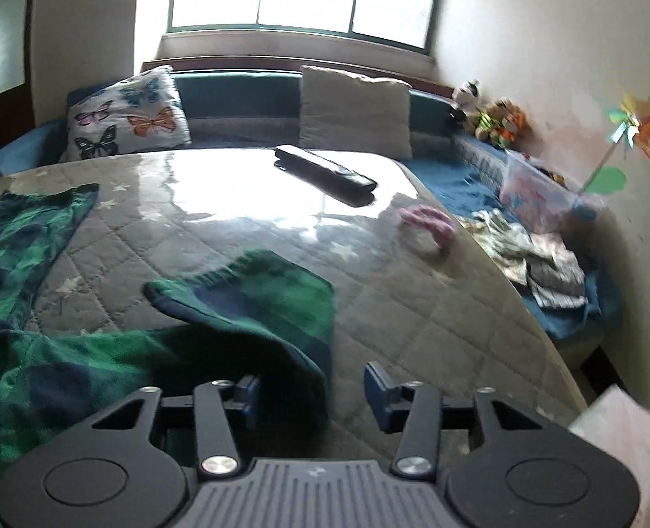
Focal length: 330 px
<question>is the spot at (475, 98) further away than 40 inches from cam
Yes or no?</question>
<answer>Yes</answer>
<question>What's the range from the camera to the spot at (570, 391), in inches?</question>
<answer>7.5</answer>
<question>Which lies at a shorter distance from the camera: the spot at (353, 10) or the spot at (577, 218)?</question>
<answer>spot at (577, 218)</answer>
